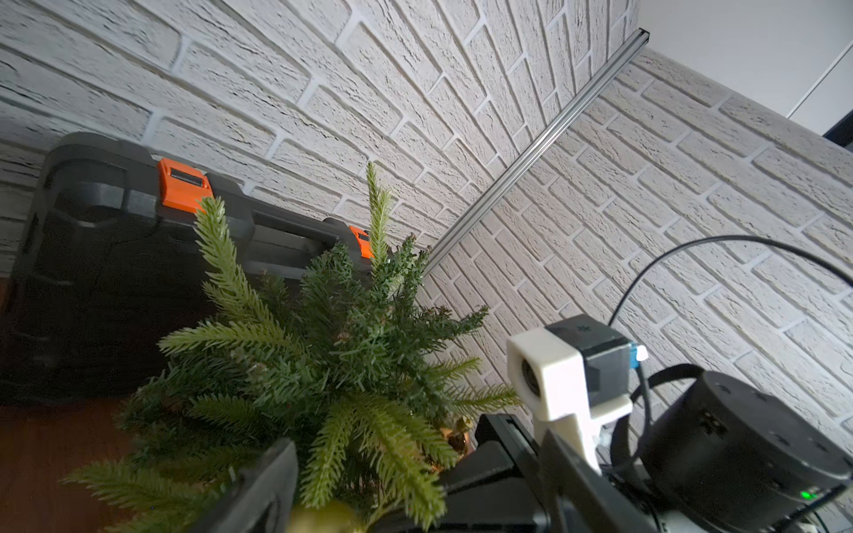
Q: How far must I translate sideways so my jaws align with the black case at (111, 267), in cm? Number only. Positive means left.
A: 23.8
Q: So how far away from us is the black case in this picture, in cm? Number only.
A: 23.1
